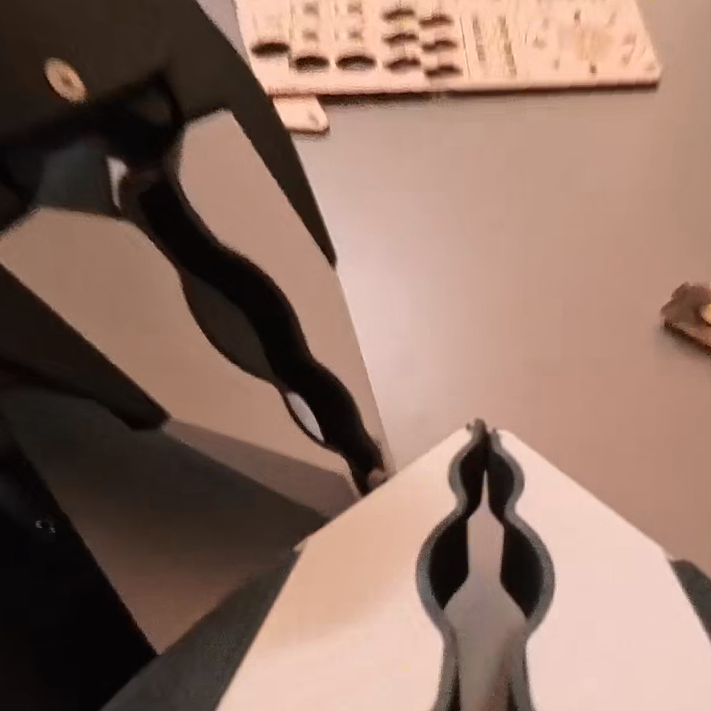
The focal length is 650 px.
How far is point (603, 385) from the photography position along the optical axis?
199mm

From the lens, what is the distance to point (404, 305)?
232mm

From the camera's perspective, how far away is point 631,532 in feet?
0.294

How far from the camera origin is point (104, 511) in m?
0.200

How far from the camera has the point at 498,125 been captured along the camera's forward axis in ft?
0.927

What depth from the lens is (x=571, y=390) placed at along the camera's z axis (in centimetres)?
20.0

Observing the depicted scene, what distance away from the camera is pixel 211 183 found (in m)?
0.160

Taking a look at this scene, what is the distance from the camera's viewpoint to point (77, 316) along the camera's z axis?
13.7 cm

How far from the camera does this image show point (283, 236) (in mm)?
169
